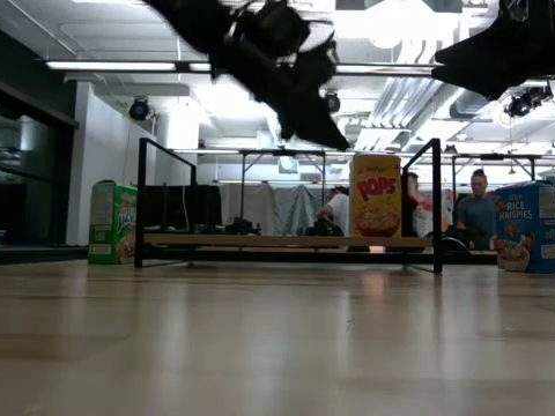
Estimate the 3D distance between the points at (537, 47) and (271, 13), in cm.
33.8
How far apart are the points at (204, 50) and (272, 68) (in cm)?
10.1
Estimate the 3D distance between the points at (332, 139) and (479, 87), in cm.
19.7
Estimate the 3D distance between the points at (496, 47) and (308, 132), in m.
0.24
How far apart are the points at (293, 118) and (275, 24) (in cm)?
12.8
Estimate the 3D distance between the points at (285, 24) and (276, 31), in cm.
1.7
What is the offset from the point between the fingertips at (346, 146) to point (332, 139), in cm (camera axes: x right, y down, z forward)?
-2.1, -0.7, -1.5
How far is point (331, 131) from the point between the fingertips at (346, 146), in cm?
3.3
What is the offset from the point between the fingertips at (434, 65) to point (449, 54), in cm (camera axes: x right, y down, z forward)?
0.6, 0.1, -3.3
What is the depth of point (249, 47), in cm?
50.4
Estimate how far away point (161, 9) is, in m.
0.49
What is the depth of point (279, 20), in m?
0.52
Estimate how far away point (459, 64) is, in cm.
42.3
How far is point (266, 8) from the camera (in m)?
0.54
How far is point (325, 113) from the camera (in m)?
0.52
